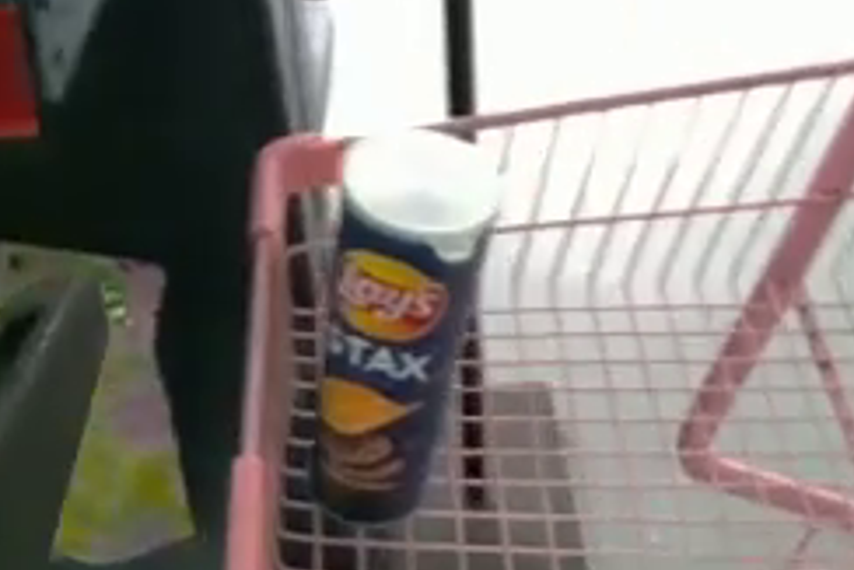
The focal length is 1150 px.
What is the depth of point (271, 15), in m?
0.707
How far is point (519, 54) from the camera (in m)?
2.216
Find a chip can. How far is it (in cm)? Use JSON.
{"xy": [421, 187], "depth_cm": 47.3}
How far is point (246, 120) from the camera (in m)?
0.764
